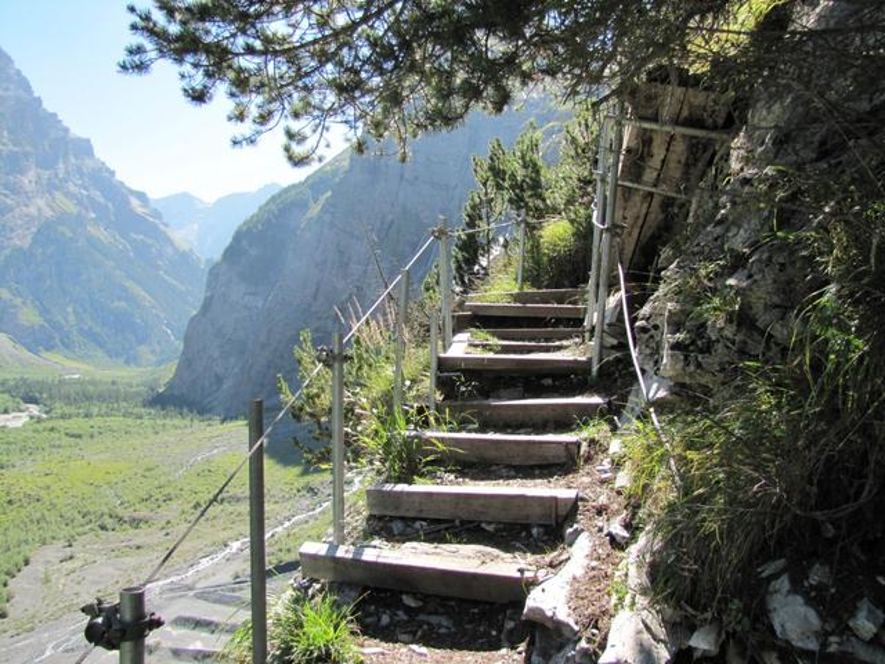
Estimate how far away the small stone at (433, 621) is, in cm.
341.4
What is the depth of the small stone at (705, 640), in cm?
230.7
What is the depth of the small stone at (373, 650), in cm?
318.8
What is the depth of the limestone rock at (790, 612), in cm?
215.2
